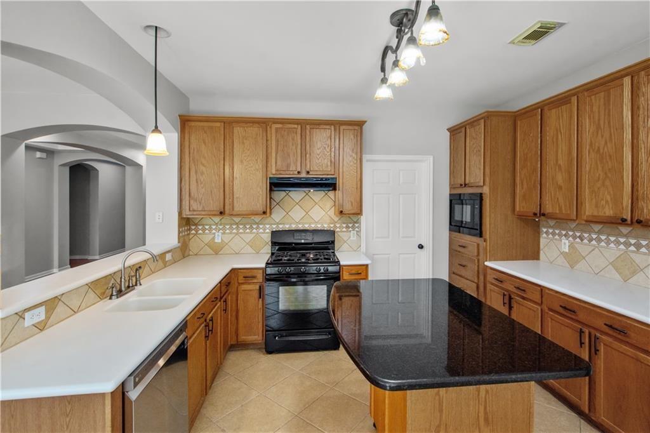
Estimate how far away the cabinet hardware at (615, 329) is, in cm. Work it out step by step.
Edges: (604, 324), (627, 333)
Real size ~ 15.3 cm
Size in pixels = sqrt((627 - 604)**2 + (333 - 324)**2) = 25 px
Focal length ~ 310 px
Depth = focal length * real size / size in pixels = 310 * 15.3 / 25 = 189.7 cm
